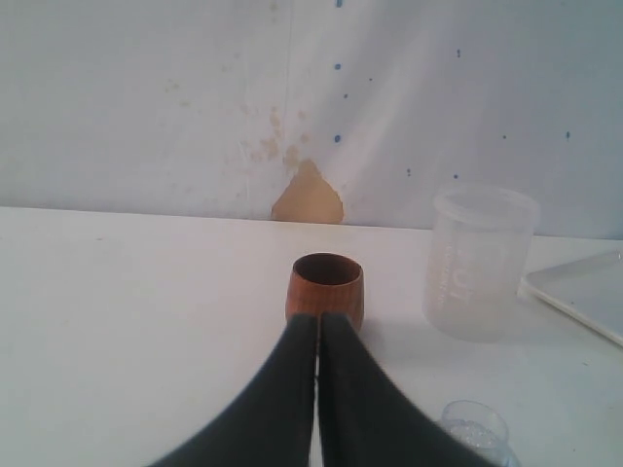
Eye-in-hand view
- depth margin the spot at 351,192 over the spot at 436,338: 257 millimeters.
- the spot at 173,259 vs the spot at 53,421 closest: The spot at 53,421.
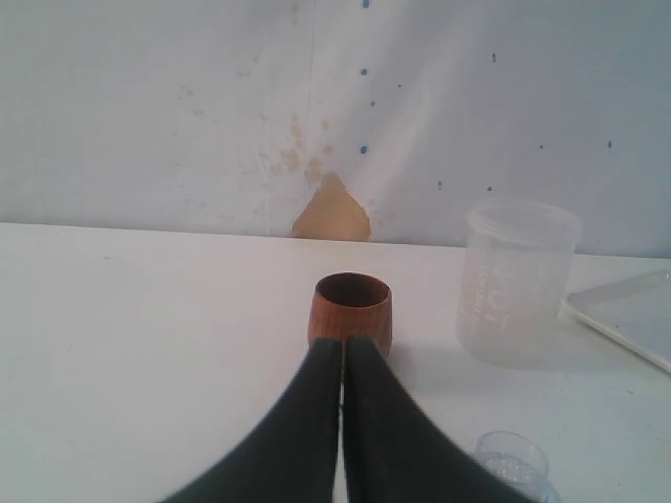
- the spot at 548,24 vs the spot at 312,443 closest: The spot at 312,443.
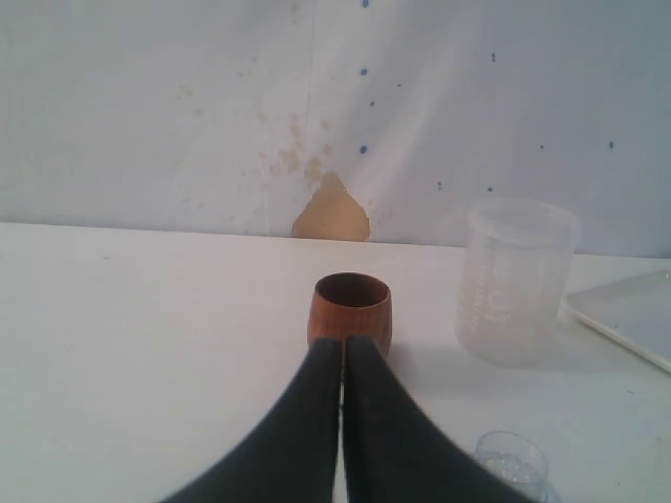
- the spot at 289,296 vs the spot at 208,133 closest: The spot at 289,296.
